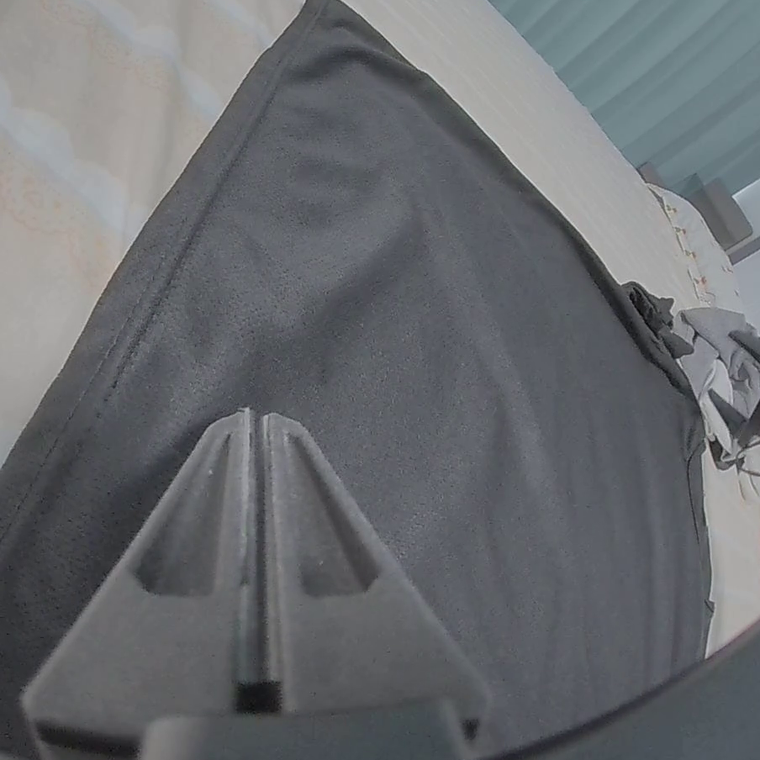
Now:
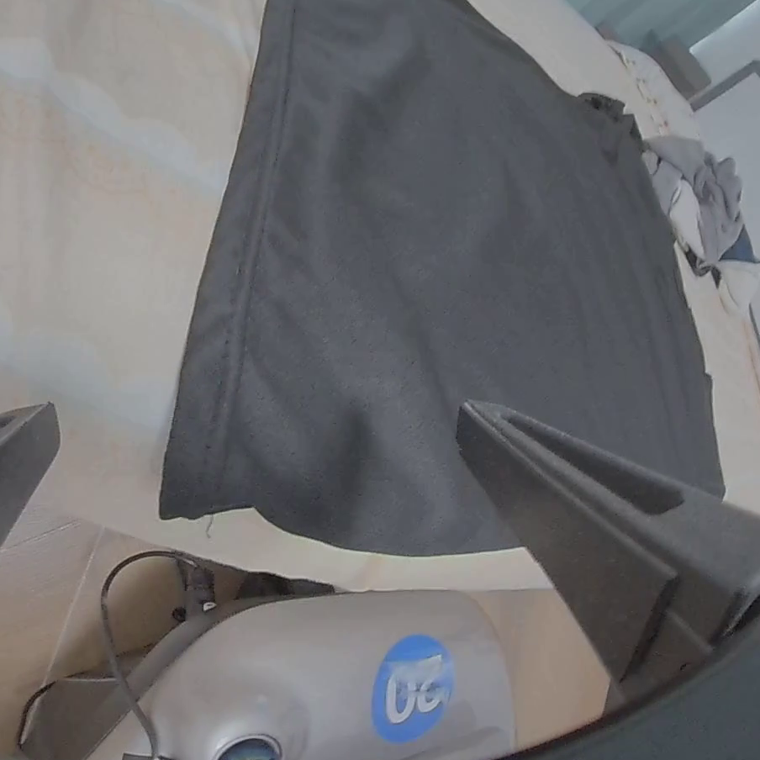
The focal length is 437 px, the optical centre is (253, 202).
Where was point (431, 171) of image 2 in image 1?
[374, 442]
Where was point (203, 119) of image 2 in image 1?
[0, 355]
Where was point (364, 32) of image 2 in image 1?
[332, 207]
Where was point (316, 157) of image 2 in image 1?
[160, 441]
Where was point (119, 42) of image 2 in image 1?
out of view
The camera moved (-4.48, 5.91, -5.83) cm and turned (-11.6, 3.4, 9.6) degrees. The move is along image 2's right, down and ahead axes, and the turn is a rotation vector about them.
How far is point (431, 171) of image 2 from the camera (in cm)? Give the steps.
Match in image 1: (374, 442)
Lens distortion: too large to triangulate
Depth by eye ≈ 20.4 cm
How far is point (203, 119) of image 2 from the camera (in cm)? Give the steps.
Match in image 1: (0, 355)
Lens distortion: too large to triangulate
Depth by eye ≈ 15.8 cm
